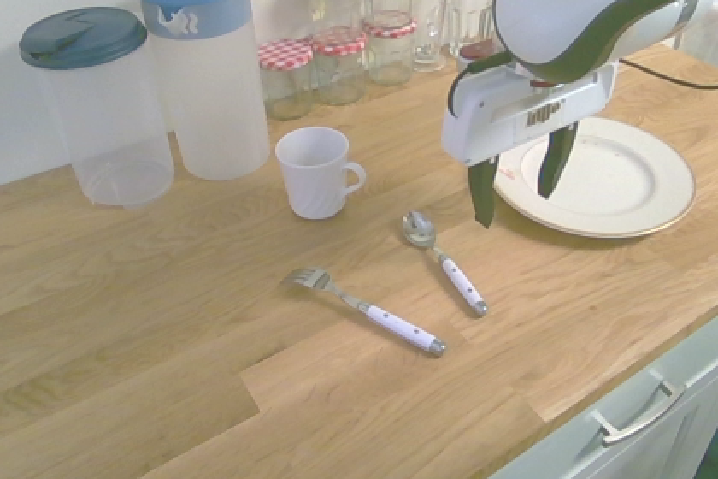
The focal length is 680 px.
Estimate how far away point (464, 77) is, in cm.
57.8
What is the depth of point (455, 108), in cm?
58.9
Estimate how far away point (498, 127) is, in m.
0.612
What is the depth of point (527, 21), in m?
0.444
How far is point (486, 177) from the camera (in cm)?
65.0
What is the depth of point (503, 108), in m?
0.607
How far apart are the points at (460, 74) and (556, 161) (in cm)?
18.7
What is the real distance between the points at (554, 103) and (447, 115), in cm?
11.3
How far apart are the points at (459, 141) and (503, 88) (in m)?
0.060
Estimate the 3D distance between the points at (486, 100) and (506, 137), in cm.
5.7
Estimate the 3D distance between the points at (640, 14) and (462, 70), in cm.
19.4
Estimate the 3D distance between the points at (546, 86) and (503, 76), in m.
0.041
